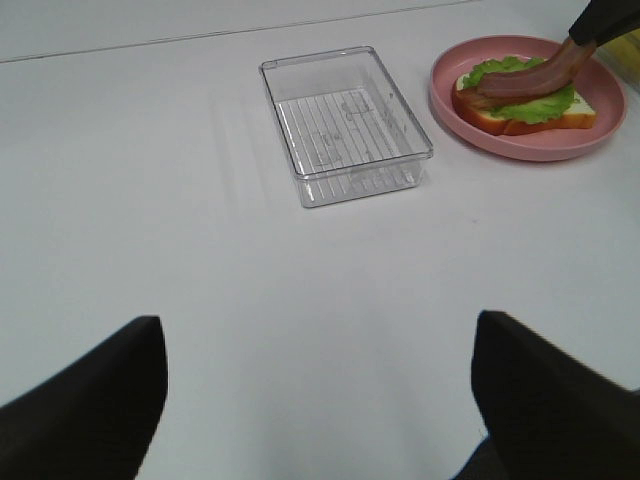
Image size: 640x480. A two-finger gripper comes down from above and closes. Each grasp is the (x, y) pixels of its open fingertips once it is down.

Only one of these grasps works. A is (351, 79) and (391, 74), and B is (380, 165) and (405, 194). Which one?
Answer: B

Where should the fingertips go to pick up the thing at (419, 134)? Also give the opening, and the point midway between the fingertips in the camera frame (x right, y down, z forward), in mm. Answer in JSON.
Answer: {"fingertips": [[373, 119], [415, 112]], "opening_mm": 48, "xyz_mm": [82, -110, 533]}

